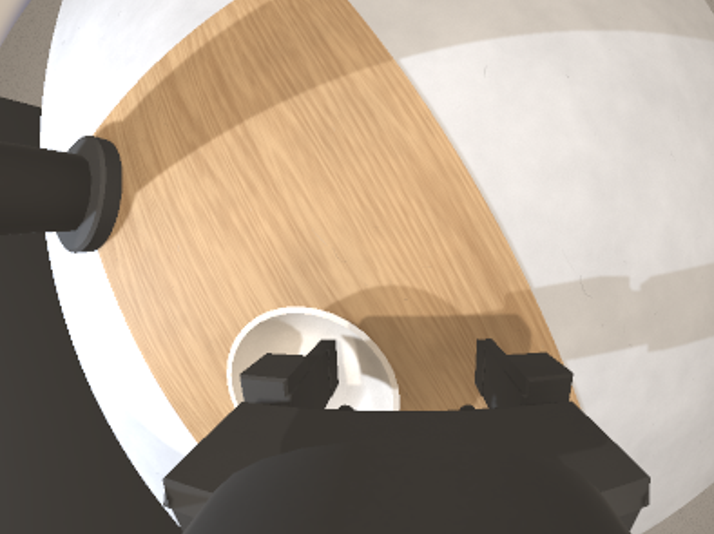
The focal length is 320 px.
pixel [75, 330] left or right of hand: Left
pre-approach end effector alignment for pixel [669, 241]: 0.168 m to the right, 0.064 m up
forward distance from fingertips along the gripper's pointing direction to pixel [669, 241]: 0.009 m
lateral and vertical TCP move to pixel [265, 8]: 0.091 m to the left, 0.218 m up
